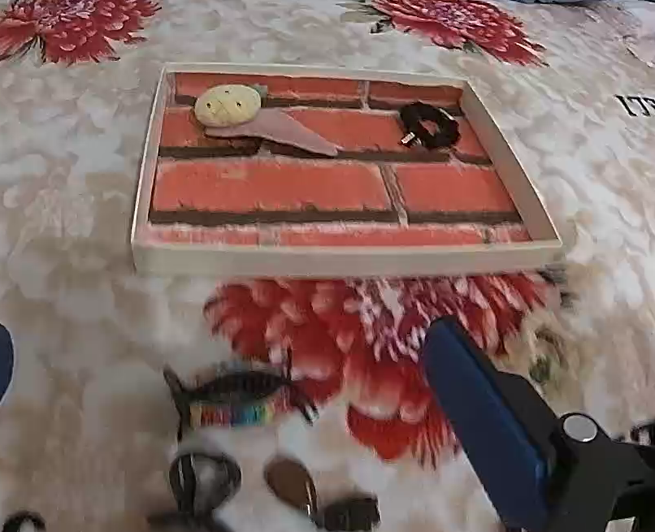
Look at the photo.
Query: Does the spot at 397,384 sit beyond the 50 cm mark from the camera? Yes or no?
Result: no
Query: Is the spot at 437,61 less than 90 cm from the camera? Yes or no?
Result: yes
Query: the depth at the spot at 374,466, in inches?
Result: about 11.2 in
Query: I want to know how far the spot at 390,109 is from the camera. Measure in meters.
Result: about 0.512 m
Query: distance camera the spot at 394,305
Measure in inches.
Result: about 14.0 in
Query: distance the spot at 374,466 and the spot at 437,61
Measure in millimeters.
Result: about 490 mm
